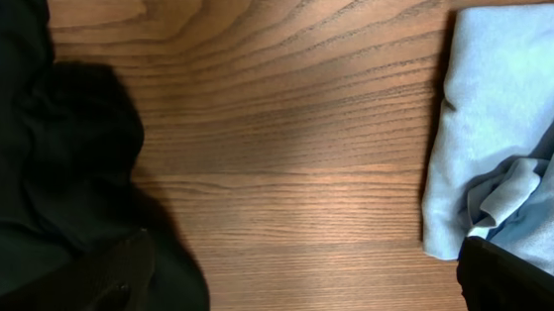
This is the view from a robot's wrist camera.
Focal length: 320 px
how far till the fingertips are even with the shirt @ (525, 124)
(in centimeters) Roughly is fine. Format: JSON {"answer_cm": 13}
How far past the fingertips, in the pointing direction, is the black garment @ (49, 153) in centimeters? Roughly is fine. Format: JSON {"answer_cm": 10}
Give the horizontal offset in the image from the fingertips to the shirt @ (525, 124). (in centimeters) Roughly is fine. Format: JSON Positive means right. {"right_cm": 15}
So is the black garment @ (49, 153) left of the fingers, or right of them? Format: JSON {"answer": "left"}
